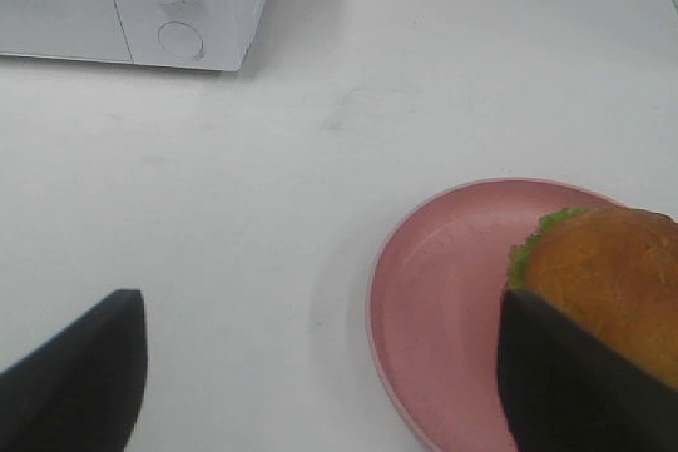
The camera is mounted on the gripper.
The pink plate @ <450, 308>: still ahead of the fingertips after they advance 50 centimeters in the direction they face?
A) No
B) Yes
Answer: A
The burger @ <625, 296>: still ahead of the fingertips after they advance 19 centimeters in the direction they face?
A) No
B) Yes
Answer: A
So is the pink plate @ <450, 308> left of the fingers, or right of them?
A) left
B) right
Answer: B
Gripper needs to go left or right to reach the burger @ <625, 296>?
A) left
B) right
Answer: B
